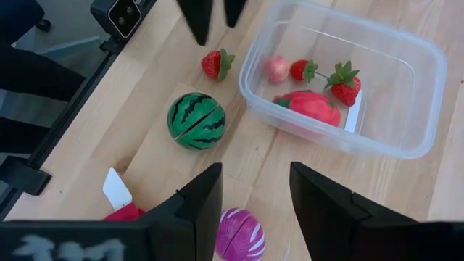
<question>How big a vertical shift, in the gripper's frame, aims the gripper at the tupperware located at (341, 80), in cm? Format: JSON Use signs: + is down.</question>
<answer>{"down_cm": -1.5}</answer>
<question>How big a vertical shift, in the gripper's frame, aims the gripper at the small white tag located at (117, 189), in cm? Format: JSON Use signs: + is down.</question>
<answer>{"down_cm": 8.9}</answer>
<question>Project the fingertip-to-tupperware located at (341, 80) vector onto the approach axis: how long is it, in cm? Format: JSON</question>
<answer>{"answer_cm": 17.9}</answer>
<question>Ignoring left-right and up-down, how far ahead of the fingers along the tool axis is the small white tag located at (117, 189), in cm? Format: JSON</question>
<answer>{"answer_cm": 11.5}</answer>
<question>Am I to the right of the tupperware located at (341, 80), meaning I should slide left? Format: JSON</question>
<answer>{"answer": false}</answer>
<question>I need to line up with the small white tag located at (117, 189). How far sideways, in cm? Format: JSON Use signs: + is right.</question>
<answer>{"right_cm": -13.4}</answer>
